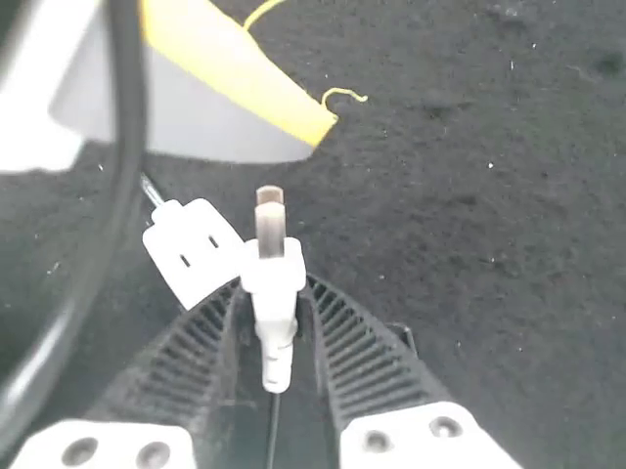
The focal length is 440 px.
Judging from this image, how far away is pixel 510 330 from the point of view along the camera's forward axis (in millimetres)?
183

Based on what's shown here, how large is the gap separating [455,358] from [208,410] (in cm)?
12.3

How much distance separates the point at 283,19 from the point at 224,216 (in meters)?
0.105

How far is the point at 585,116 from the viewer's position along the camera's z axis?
0.225m

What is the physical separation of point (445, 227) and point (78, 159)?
157mm

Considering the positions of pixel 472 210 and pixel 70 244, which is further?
pixel 472 210

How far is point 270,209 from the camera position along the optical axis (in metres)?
0.113

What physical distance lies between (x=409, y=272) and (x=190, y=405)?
123 millimetres

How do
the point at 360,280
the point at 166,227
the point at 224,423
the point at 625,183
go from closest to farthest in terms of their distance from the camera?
the point at 224,423 → the point at 166,227 → the point at 360,280 → the point at 625,183

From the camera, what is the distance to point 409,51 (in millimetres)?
222

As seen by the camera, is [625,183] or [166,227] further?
[625,183]

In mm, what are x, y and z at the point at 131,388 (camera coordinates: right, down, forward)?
(-33, 30, 84)

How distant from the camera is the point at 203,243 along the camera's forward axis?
0.158 meters

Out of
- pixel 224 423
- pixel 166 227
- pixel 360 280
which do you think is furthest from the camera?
pixel 360 280

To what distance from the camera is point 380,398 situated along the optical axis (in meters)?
0.084

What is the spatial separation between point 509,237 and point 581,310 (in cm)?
4.2

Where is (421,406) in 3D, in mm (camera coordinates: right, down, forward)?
(20, 32, 80)

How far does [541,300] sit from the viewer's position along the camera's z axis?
0.190 m

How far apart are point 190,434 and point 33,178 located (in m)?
0.146

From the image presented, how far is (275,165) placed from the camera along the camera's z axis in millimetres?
193

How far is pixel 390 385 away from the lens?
0.086 m

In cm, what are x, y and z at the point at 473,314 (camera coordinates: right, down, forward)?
(6.9, 3.6, 18.4)

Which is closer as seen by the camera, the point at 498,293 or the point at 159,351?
the point at 159,351
